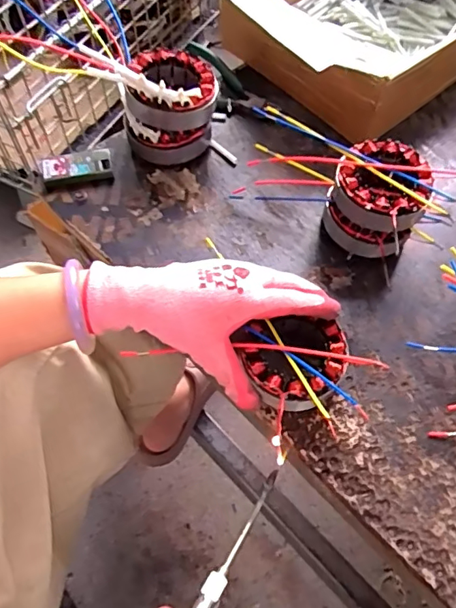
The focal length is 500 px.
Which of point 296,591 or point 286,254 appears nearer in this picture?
point 286,254

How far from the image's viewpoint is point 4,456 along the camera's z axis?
1.341 feet

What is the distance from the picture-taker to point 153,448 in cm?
76.4

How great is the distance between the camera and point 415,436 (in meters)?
0.397

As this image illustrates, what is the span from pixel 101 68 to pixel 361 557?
0.824 metres

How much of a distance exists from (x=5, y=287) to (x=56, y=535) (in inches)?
10.50

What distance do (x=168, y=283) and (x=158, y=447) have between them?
0.461 metres

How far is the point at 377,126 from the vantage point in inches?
21.15

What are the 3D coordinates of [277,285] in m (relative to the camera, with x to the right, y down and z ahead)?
(0.039, -0.015, 0.386)

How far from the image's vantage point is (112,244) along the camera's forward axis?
0.486 metres

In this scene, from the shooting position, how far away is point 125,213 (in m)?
0.504

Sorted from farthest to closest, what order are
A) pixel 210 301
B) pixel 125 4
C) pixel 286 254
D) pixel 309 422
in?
pixel 125 4 → pixel 286 254 → pixel 309 422 → pixel 210 301

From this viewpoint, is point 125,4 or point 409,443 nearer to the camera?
point 409,443

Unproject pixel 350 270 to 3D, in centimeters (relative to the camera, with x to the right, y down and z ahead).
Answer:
(11.9, -3.3, 47.6)

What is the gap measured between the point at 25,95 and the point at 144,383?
69.4 centimetres

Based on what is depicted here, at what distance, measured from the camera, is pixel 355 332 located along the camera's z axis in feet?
1.451

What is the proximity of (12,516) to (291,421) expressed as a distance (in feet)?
0.789

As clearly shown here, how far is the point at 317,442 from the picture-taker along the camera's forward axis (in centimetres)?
39.6

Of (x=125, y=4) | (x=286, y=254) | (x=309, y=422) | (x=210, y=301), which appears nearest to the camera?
(x=210, y=301)

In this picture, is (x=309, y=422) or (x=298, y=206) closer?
(x=309, y=422)

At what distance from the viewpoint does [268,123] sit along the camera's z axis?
0.570 meters

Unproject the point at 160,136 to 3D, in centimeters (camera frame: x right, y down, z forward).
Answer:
(-6.5, -16.4, 49.8)

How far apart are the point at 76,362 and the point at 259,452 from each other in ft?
1.889
